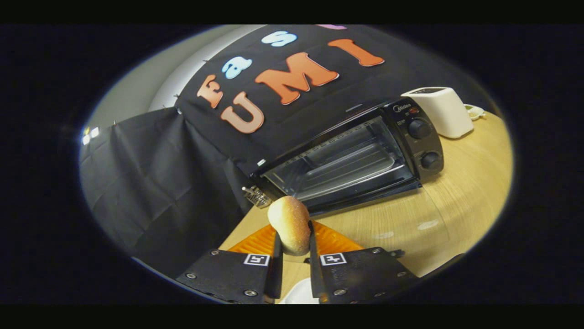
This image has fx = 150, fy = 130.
Seen from the camera, the point at [185, 172] lies at a depth of 78.7 centimetres.
Measured in 3D, the distance from the point at [316, 69] to the bread roll at [289, 224] is 75.6 centimetres.
Looking through the camera, the point at [194, 76] is about 64.9 centimetres away.
Of the point at [327, 246] and the point at [219, 172], the one farther from the camera is the point at [219, 172].
Depth-wise, of the bread roll at [289, 224] and the point at [328, 197], the nearer is the bread roll at [289, 224].
In this image, the depth of the point at [316, 69] is roughly 55.2 centimetres.
